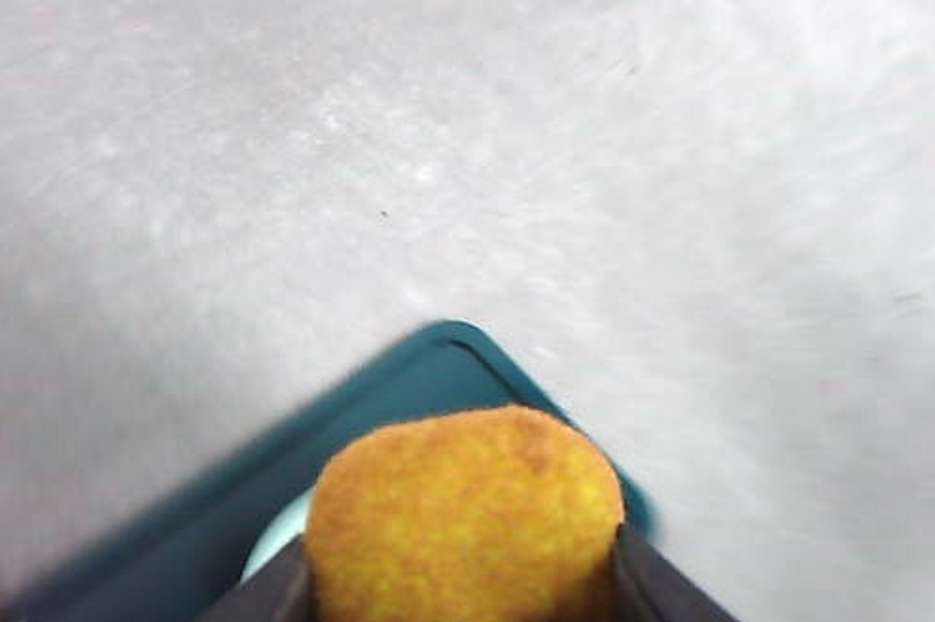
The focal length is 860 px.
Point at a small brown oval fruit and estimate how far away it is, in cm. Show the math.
Location: (458, 535)
Edges: (317, 604), (612, 604)
Apparent size = 612 - 317 = 295 px
True size: about 3.5 cm
Depth = focal length * true size / apparent size = 860 * 3.5 / 295 = 10.2 cm
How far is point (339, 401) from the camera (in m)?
0.431
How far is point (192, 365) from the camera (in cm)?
42.7
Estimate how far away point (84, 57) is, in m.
0.514
